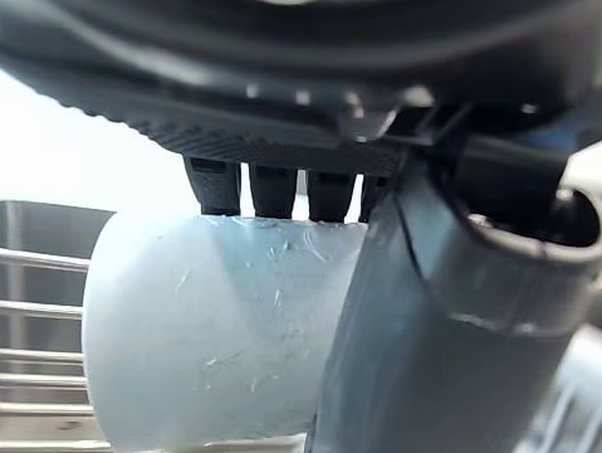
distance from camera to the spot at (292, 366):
3.7 inches
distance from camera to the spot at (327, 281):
4.0 inches
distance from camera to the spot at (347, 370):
2.4 inches
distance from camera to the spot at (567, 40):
1.7 inches
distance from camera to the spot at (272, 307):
3.9 inches
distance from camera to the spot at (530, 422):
2.3 inches
